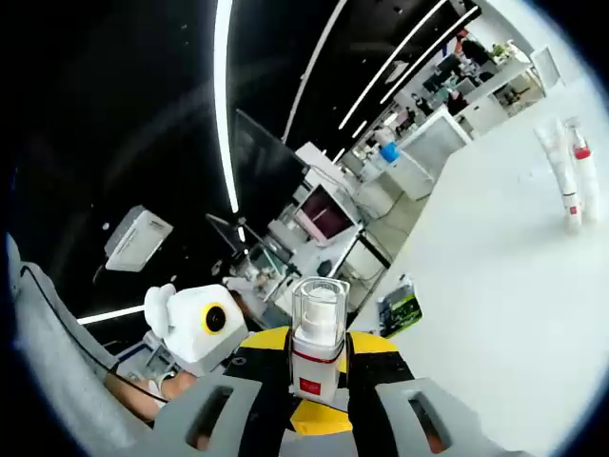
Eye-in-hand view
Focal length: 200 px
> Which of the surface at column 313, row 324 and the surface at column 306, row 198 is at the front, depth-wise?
The surface at column 313, row 324
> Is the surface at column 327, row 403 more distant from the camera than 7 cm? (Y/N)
Y
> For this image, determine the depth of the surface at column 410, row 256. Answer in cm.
57.5 cm
